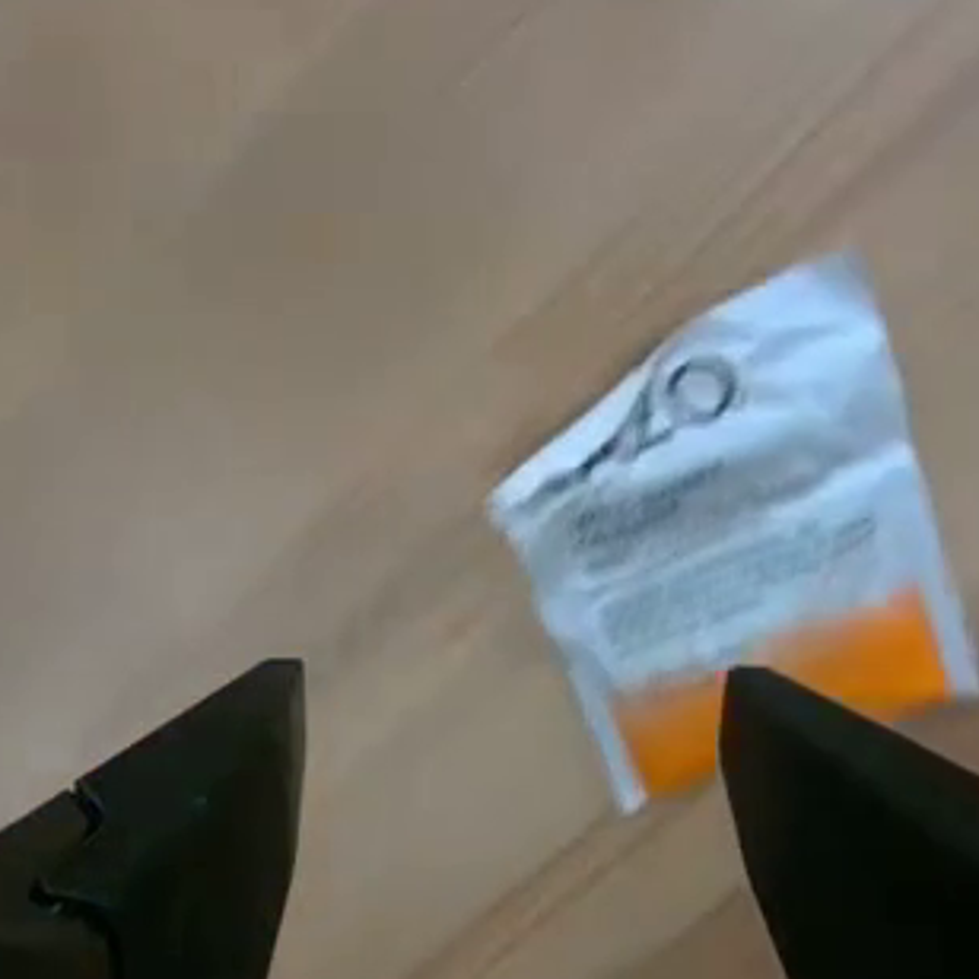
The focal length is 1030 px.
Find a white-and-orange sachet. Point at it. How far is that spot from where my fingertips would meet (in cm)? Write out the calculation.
Where the fingertips would meet: pixel (538, 719), depth ≈ 11.0 cm
White-and-orange sachet: pixel (739, 532), depth ≈ 16.1 cm
Ahead = object depth − fingertip depth = 16.1 − 11.0 = 5.1 cm
Right of the fingertips ≈ 3.6 cm
Down from the fingertips ≈ -2.0 cm
Straight-line distance = √(ahead² + right² + down²) = √(5.1² + 3.6² + (-2.0)²) = 6.6 cm
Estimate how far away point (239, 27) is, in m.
0.13
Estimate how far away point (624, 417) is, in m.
0.15
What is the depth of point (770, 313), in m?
0.15
